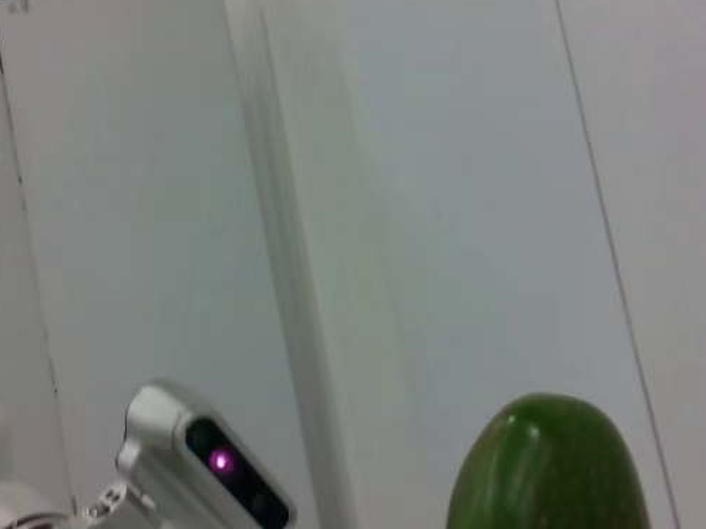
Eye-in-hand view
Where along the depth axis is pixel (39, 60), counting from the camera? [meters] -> 1.42m
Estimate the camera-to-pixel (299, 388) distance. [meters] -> 1.40m
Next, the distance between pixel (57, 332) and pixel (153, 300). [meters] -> 0.16m
